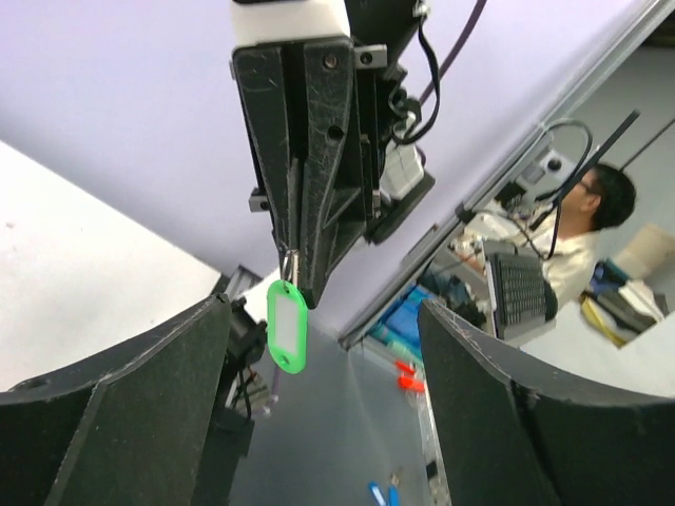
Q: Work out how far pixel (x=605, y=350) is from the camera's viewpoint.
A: 2438 mm
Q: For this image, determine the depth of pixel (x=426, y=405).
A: 976 mm
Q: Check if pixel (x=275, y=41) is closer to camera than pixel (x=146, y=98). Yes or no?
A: Yes
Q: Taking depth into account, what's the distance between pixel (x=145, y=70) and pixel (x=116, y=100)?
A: 83 mm
